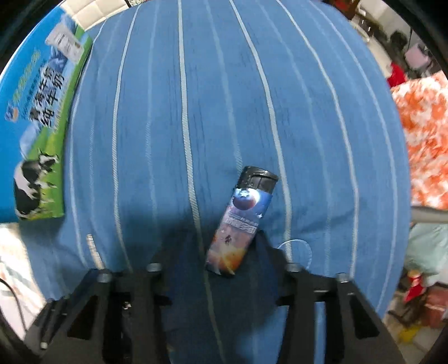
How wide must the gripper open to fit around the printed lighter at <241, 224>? 2.4 cm
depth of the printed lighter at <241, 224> 10.9 cm
